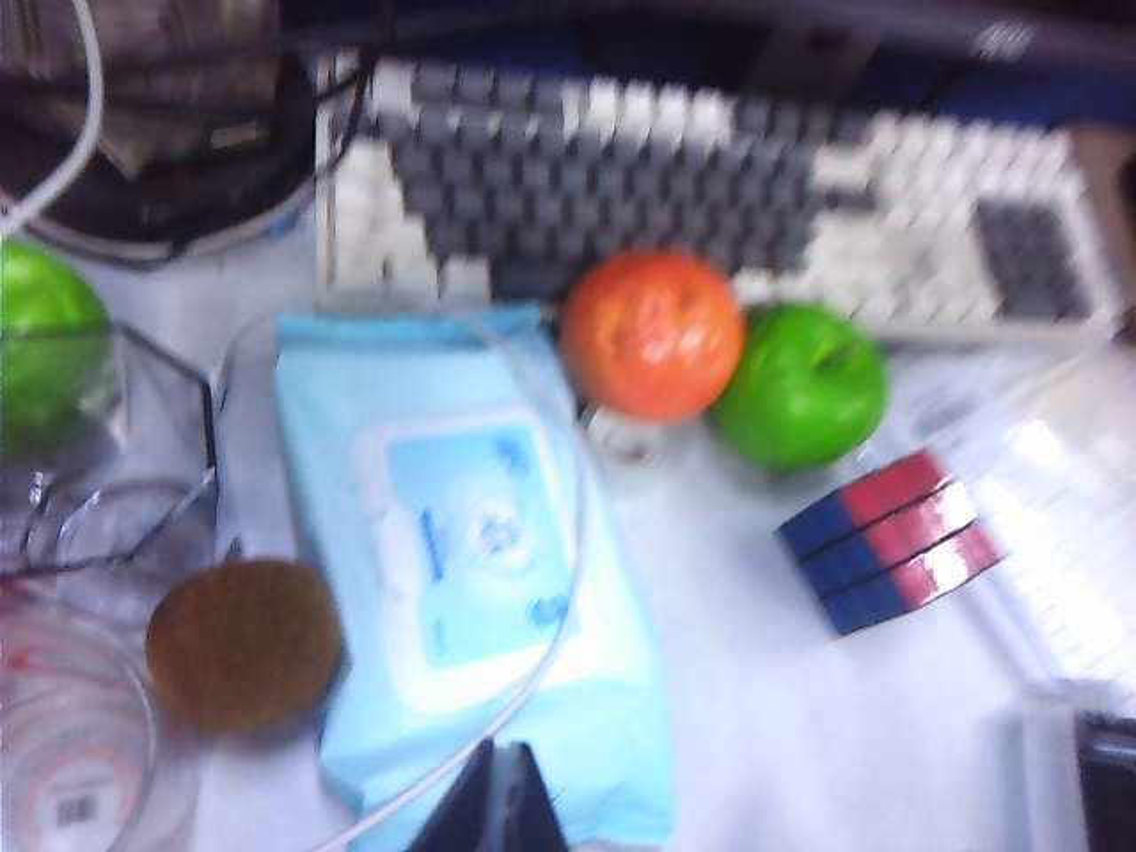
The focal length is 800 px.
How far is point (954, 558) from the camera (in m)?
0.336
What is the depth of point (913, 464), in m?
0.356
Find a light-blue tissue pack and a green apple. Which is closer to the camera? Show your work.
Light-blue tissue pack: at (432, 474), depth: about 31.3 cm
Green apple: at (803, 400), depth: about 35.1 cm
Depths: 31.3 < 35.1
Closer: light-blue tissue pack
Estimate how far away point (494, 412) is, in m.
0.332
